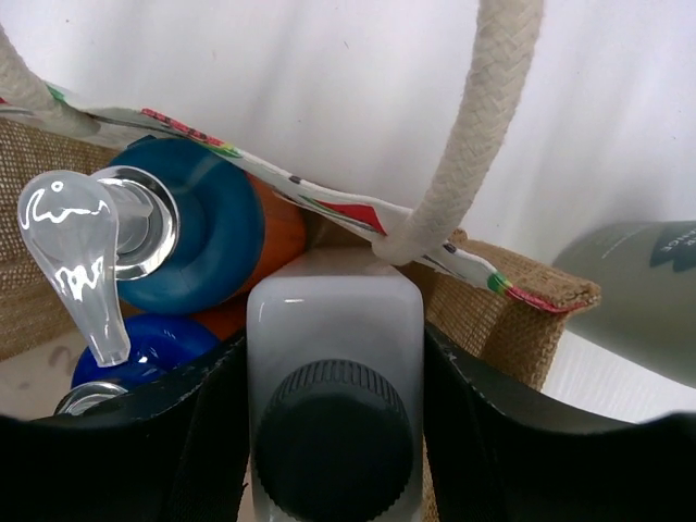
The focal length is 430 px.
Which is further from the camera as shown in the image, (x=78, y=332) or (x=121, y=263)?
(x=78, y=332)

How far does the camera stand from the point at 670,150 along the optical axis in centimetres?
26.1

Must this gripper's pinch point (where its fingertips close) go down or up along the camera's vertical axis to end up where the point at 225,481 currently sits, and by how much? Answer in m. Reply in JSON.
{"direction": "down", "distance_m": 0.029}

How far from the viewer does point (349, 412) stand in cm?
9.0

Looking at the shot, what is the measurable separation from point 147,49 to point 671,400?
1.313 feet

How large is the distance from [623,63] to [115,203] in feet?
0.967

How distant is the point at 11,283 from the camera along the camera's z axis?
16.4cm

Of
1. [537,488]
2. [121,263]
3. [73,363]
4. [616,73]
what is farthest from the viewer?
[616,73]

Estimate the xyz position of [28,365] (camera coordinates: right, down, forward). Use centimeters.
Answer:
(-14.2, 4.5, 18.7)

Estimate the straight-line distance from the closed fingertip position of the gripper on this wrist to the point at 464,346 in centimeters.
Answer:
4.7

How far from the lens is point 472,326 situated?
0.155 m

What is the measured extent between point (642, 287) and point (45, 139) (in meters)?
0.268

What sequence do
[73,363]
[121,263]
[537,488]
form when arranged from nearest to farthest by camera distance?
[537,488] < [121,263] < [73,363]

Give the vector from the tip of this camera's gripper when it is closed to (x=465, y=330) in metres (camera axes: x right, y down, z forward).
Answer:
(0.048, 0.004, 0.010)

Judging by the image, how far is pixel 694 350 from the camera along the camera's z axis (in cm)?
16.5

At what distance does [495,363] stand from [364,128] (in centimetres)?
17.5

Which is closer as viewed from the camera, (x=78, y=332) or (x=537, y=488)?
(x=537, y=488)

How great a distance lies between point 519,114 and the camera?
25.9cm

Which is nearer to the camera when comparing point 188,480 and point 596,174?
point 188,480

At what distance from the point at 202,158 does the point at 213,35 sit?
0.551ft

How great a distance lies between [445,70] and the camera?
257 mm

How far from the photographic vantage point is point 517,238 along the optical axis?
26.6 cm

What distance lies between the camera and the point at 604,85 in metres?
0.258

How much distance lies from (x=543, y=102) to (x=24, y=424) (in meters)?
0.289

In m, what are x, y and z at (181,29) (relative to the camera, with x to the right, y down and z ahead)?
(-0.101, -0.142, 0.255)

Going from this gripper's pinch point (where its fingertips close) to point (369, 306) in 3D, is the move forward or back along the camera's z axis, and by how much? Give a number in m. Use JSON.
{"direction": "back", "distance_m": 0.043}

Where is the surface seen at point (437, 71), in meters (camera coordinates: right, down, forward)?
(0.055, -0.117, 0.257)
